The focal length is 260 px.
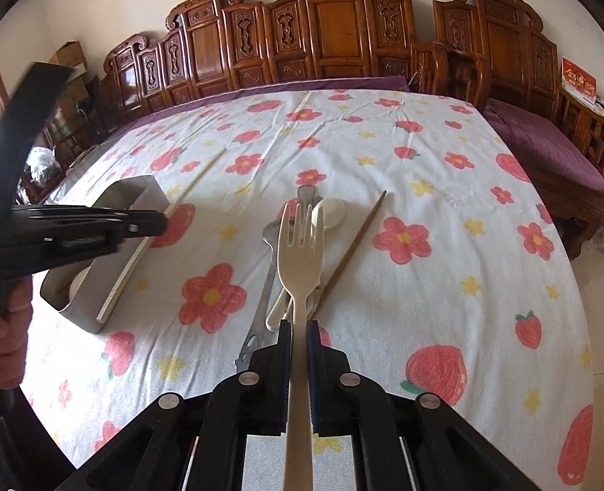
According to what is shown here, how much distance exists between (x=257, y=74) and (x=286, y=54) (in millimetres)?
185

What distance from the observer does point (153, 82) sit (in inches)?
47.16

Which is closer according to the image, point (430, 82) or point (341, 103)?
point (341, 103)

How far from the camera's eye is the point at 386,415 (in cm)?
5.8

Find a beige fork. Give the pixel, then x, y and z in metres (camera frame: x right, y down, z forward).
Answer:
[300,251], at (-0.001, 0.004, 0.152)

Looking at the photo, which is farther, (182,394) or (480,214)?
(480,214)

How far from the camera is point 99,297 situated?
0.662ft

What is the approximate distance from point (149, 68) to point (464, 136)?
1.761 m

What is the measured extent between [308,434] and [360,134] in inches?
15.16

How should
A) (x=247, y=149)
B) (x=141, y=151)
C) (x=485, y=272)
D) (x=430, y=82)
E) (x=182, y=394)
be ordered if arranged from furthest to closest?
(x=430, y=82), (x=141, y=151), (x=247, y=149), (x=485, y=272), (x=182, y=394)

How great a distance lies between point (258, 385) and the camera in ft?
0.236

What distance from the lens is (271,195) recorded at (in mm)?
293

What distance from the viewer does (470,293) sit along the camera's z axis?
17.8 centimetres

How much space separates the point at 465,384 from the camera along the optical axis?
13.4 cm

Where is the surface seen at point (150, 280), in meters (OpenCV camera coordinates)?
(-0.163, 0.034, 0.240)

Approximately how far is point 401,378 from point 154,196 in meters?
0.320

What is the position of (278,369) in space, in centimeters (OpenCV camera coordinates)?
(-0.8, 4.4, 8.3)

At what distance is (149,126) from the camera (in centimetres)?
67.4
